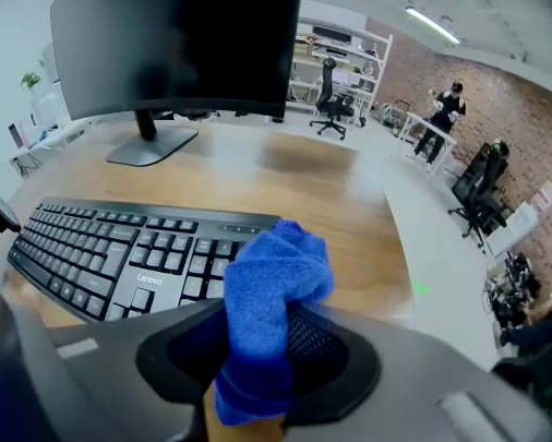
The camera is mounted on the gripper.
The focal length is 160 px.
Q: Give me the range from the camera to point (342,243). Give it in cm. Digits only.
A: 19.2
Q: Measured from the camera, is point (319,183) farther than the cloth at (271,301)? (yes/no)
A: yes
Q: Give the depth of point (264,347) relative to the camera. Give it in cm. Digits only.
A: 7.9
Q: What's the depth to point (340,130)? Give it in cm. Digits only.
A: 262.7
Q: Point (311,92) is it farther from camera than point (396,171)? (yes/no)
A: yes
